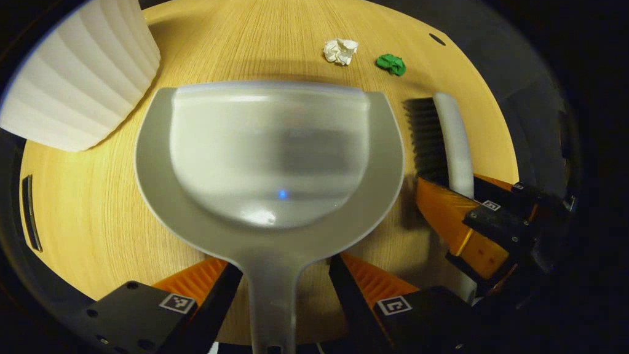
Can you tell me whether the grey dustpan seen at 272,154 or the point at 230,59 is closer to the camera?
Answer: The grey dustpan seen at 272,154.
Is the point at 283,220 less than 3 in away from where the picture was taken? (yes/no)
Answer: No.
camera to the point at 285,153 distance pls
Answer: 172 mm.
